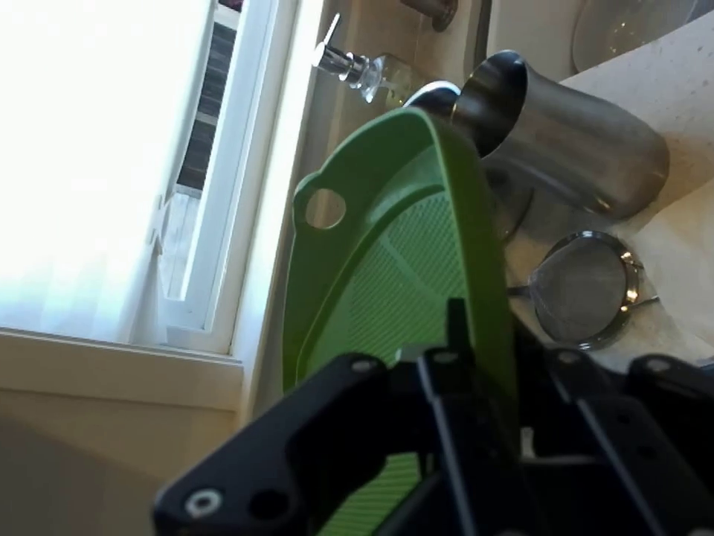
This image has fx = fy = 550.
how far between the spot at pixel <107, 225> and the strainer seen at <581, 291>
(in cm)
~52.3 centimeters.
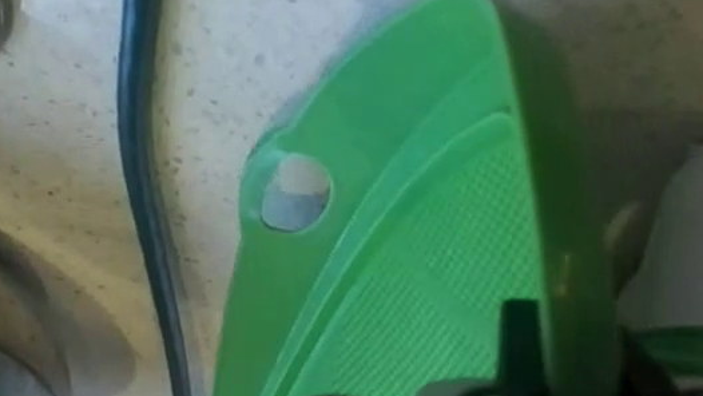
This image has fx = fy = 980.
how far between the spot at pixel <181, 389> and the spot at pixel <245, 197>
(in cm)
~16.8 centimeters.
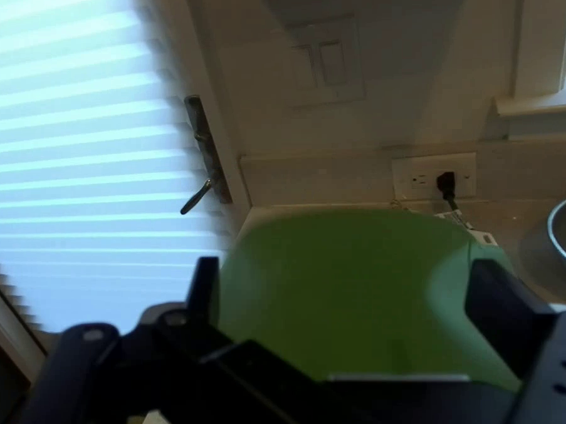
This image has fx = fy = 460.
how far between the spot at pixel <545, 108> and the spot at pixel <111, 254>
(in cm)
~96.5 centimeters.
